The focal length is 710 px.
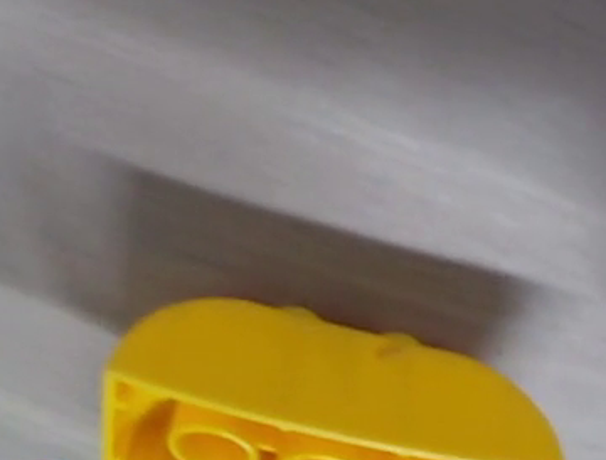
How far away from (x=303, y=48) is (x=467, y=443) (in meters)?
0.054

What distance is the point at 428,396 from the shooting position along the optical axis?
93 millimetres

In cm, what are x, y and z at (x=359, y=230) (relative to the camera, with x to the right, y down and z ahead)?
(0.8, 0.0, 9.5)

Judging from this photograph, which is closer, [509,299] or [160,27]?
[160,27]

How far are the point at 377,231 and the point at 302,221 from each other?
10 millimetres

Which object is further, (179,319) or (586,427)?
(586,427)

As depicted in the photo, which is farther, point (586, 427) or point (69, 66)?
point (586, 427)

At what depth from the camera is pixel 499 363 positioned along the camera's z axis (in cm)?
10.9

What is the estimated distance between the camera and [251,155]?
0.090 m

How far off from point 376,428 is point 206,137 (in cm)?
4.2

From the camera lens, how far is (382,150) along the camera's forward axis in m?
0.087

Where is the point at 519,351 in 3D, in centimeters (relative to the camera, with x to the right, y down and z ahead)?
(3.4, 1.9, 10.7)

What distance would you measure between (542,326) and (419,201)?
31mm

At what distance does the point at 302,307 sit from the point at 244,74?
1.50 inches

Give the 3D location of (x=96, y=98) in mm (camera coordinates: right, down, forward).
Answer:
(-27, -16, 87)

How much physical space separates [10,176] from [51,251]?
14mm

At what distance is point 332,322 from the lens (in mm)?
107

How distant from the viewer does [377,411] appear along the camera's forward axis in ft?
0.292

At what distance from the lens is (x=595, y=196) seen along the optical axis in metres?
0.088

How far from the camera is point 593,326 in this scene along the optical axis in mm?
102

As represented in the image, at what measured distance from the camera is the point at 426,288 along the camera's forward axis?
0.331 ft
